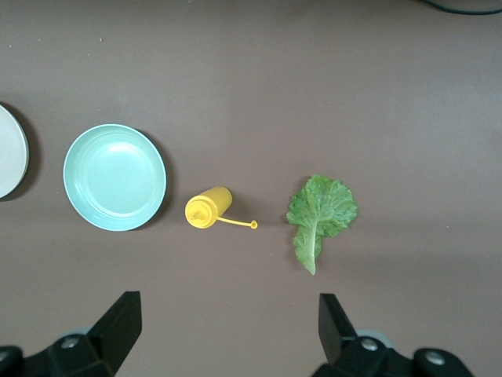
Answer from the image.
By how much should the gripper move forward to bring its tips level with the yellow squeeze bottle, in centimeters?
26.1 cm.
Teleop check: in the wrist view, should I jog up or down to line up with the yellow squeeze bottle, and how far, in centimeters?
Up by 0.5 cm.
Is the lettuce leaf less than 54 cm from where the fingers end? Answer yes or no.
Yes.
